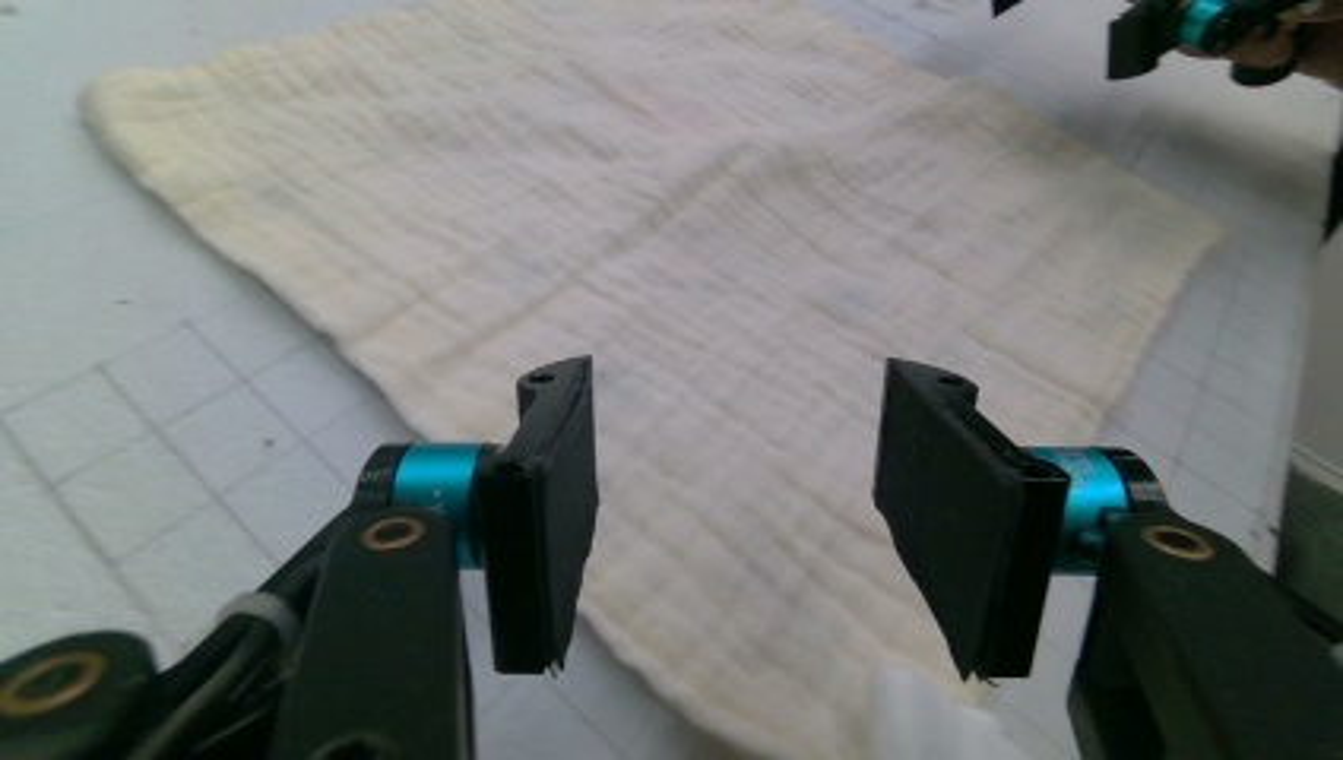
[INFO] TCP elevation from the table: 5.0 centimetres
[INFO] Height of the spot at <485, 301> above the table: 0.0 centimetres
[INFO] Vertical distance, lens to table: 13.9 centimetres
